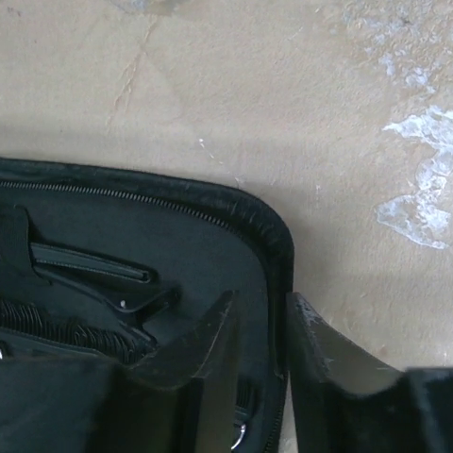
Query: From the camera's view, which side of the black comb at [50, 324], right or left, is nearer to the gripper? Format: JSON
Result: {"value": "right"}
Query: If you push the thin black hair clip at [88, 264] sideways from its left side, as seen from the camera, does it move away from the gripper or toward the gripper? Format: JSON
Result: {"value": "toward the gripper"}
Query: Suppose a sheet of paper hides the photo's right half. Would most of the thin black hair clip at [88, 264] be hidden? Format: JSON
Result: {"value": "no"}
